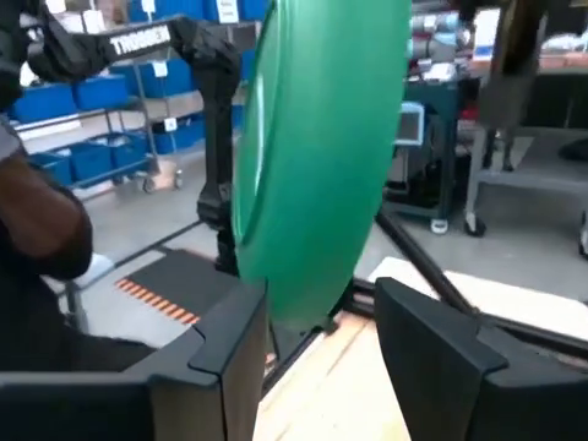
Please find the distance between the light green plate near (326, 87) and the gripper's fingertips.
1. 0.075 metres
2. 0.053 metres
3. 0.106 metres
2
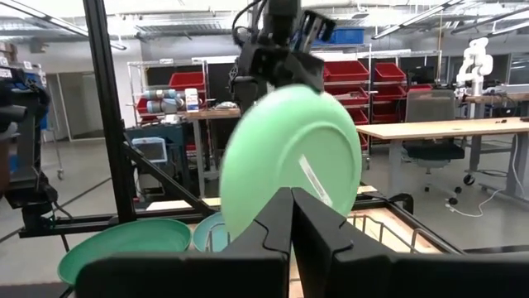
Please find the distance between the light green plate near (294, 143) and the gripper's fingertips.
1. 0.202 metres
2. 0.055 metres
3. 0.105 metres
1
